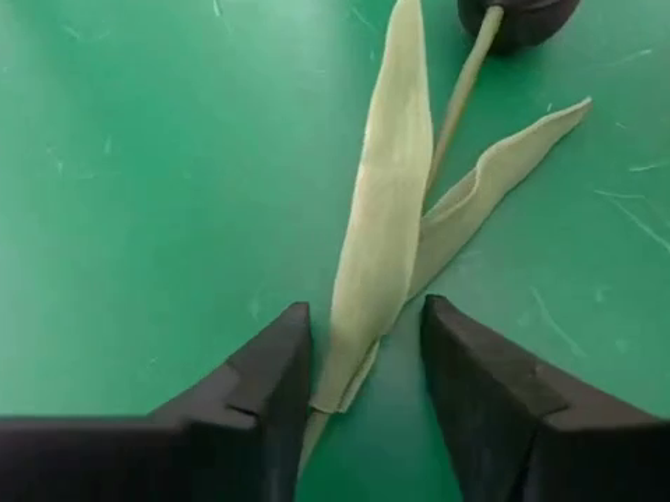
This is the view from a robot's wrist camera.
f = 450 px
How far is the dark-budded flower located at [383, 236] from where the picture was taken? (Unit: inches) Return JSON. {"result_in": 4}
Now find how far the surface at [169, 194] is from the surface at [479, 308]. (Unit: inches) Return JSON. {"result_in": 3}
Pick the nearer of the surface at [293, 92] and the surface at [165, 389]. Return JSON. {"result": "surface at [165, 389]"}
